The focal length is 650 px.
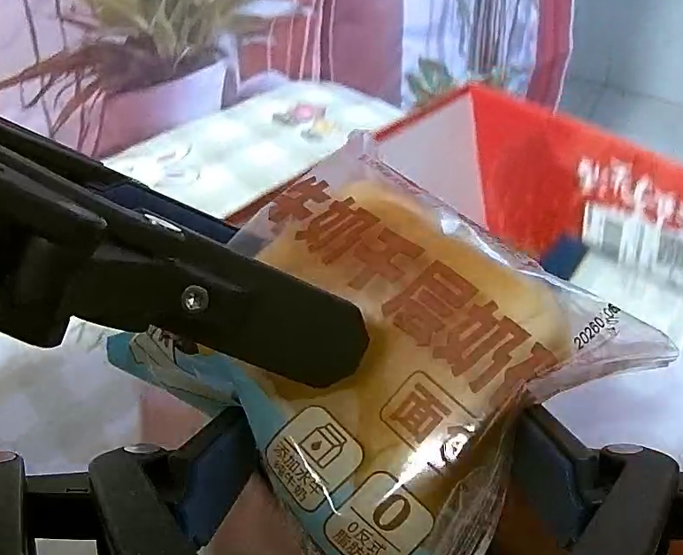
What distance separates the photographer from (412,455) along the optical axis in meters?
0.111

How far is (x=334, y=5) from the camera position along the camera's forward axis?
72.5cm

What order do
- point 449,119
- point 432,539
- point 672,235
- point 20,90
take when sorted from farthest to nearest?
point 20,90
point 449,119
point 672,235
point 432,539

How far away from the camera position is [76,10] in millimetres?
536

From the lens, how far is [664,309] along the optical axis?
347mm

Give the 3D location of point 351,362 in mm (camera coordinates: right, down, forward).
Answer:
(2, 15, 117)

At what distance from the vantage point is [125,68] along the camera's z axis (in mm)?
601

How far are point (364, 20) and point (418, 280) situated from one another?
0.715m

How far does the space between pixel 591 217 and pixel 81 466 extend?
352 mm

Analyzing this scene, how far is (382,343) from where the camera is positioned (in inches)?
4.70

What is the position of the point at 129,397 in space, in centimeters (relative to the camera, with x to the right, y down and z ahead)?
(-13.4, 7.6, 39.7)

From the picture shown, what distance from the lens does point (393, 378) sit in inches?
4.57

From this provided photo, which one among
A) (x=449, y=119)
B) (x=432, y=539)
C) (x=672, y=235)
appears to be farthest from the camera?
(x=449, y=119)

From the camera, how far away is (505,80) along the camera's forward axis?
99.0cm

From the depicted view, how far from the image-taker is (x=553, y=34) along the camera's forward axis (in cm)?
101.0

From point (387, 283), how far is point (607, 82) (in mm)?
2113

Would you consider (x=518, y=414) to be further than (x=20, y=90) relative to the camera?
No

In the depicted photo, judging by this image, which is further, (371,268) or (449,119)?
(449,119)

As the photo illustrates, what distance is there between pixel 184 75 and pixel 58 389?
1.220ft

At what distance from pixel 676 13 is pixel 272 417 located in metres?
2.040

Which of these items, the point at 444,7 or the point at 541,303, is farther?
the point at 444,7

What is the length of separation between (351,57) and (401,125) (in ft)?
1.420

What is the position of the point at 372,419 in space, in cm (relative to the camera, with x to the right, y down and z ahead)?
(0.5, 2.5, 11.5)
